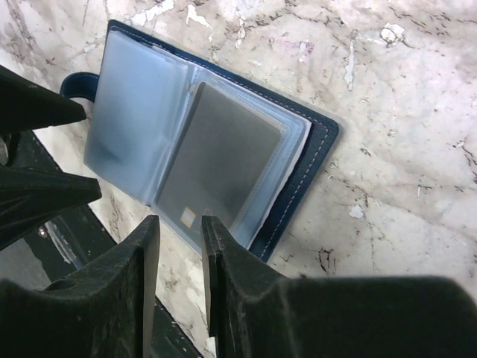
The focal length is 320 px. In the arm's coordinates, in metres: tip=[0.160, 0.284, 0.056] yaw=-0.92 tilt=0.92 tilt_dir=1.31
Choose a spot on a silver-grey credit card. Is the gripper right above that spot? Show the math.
Silver-grey credit card: at (229, 139)
Spot straight below the gripper: (225, 204)
Error right in the image ≈ 0.003 m
Error up in the image ≈ 0.035 m
Image right, in the arm's axes = (cos(yaw), sin(yaw)) = (cos(-0.92), sin(-0.92)) = (0.606, -0.796)
Image up, in the arm's axes = (-sin(yaw), cos(yaw)) = (0.796, 0.606)
Move = error right × image right + error up × image up = 0.003 × (0.606, -0.796) + 0.035 × (0.796, 0.606) = (0.030, 0.019) m
New position = tip + move = (0.160, 0.284) + (0.030, 0.019) = (0.190, 0.303) m
Length of the move = √(0.030² + 0.019²) = 0.036 m
Lined up (within 0.02 m)? 0.036 ≥ 0.02, so no
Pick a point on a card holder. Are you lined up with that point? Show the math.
Card holder: at (157, 147)
Spot straight below the gripper: (225, 204)
Error right in the image ≈ -0.048 m
Error up in the image ≈ 0.029 m
Image right, in the arm's axes = (cos(yaw), sin(yaw)) = (cos(-0.92), sin(-0.92)) = (0.606, -0.796)
Image up, in the arm's axes = (-sin(yaw), cos(yaw)) = (0.796, 0.606)
Move = error right × image right + error up × image up = -0.048 × (0.606, -0.796) + 0.029 × (0.796, 0.606) = (-0.006, 0.056) m
New position = tip + move = (0.160, 0.284) + (-0.006, 0.056) = (0.154, 0.340) m
Length of the move = √((-0.006)² + 0.056²) = 0.056 m
Lined up (within 0.02 m)? 0.056 ≥ 0.02, so no
